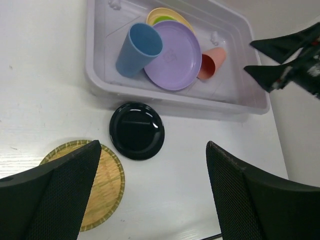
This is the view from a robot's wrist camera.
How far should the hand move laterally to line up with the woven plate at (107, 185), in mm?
109 mm left
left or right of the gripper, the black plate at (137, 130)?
left
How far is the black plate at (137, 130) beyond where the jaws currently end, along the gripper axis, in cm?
21.7 cm
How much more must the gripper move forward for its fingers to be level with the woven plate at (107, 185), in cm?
8.2 cm
